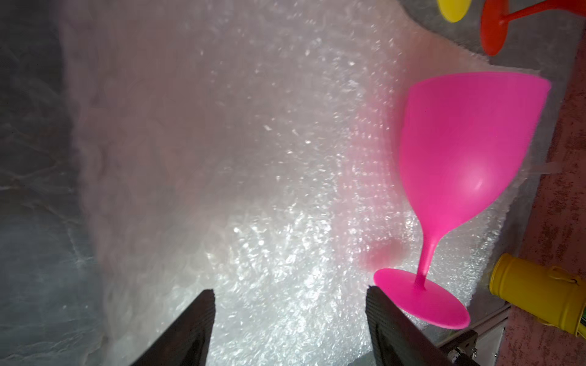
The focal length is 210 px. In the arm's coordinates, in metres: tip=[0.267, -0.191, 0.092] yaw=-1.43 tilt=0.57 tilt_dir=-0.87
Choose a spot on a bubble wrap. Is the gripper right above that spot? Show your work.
Bubble wrap: at (291, 223)
Spot straight below the gripper: (252, 244)
Gap right in the picture: about 0.028 m
Gap up in the picture: about 0.012 m
Picture right, in the arm's axes = (cos(yaw), sin(yaw)) = (cos(-1.43), sin(-1.43)) = (0.140, -0.990)
Picture up, in the arm's axes = (-sin(yaw), cos(yaw)) = (0.990, 0.140)
Move = gap right * picture right + gap up * picture up = 0.028 * (0.140, -0.990) + 0.012 * (0.990, 0.140) = (0.016, -0.026) m
New position = tip + move = (0.267, -0.191) + (0.016, -0.026) = (0.283, -0.217) m
Length of the move = sqrt(0.016^2 + (-0.026)^2) = 0.031 m
Lined up (within 0.02 m)? 0.031 >= 0.02, so no
